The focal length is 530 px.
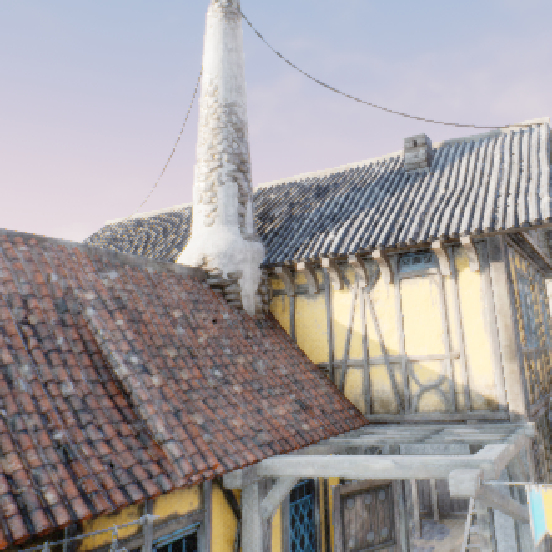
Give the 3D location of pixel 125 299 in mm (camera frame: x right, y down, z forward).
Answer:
(-1990, 266, 7942)

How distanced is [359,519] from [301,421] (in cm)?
194

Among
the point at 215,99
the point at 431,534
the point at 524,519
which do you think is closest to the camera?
the point at 524,519

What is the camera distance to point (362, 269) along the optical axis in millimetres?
9548

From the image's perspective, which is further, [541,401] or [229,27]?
[229,27]

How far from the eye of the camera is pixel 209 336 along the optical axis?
8.72m

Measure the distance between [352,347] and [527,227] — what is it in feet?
12.3

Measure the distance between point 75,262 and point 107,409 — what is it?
2.34 meters

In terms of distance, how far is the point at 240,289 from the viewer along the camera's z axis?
10106mm

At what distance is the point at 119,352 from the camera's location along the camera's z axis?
6653 mm

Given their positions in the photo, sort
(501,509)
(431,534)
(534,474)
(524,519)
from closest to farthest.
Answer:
(501,509) → (524,519) → (534,474) → (431,534)

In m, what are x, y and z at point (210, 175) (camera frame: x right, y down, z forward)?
(-1.21, -2.00, 10.66)

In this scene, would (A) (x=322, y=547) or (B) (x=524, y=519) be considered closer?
(B) (x=524, y=519)

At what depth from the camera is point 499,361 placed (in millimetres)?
8206

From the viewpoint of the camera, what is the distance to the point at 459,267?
28.7 ft

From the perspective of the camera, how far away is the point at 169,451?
5950 millimetres

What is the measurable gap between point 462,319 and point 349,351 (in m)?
2.17

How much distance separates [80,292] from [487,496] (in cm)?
529

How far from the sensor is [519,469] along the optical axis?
7.40m

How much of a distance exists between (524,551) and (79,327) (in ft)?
21.9

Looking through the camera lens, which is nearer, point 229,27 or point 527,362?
point 527,362

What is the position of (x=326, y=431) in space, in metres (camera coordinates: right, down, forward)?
(0.81, 2.27, 8.27)

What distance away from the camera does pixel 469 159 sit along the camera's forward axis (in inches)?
422
